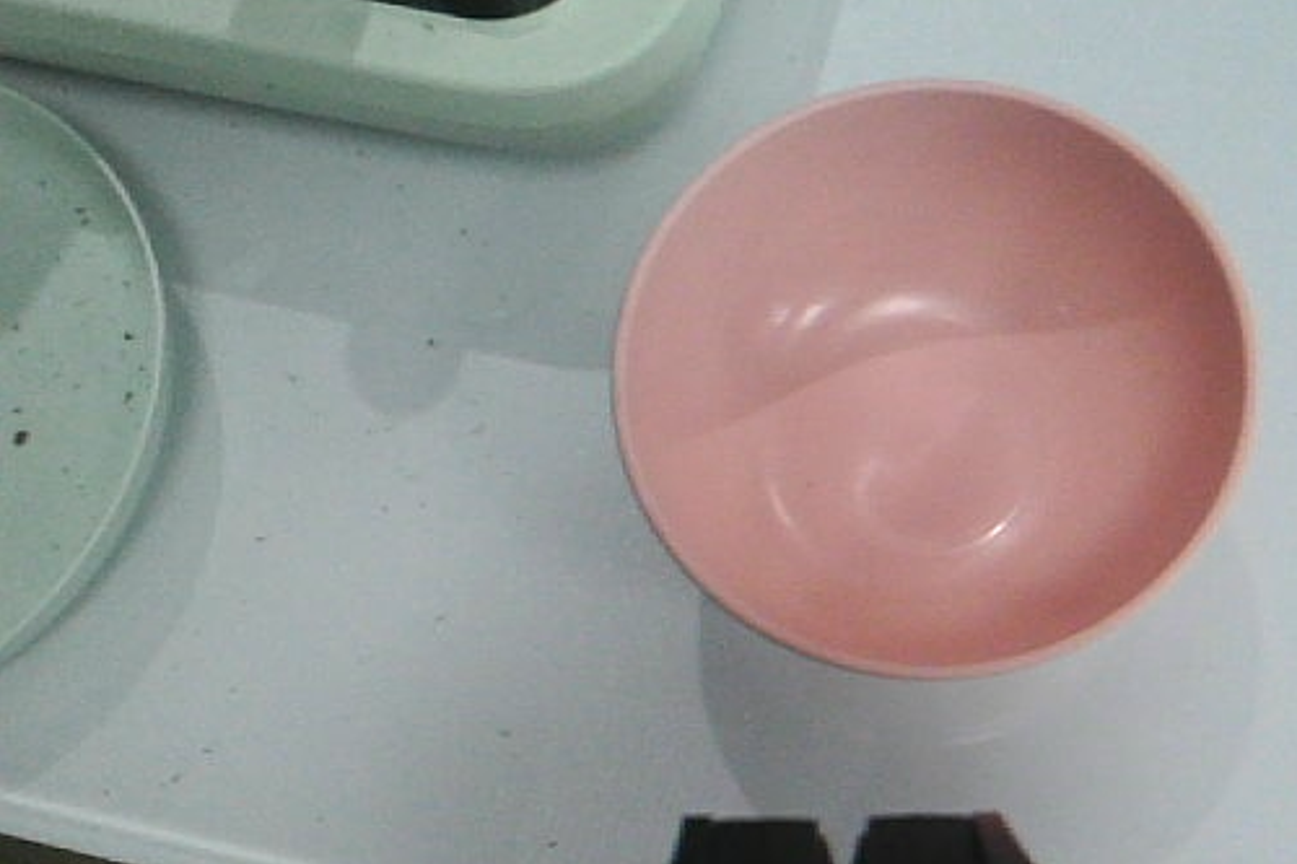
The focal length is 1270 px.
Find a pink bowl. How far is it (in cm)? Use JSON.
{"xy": [935, 372], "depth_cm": 31.8}
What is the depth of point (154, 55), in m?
0.312
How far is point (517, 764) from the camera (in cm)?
31.1
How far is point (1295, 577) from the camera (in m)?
0.312
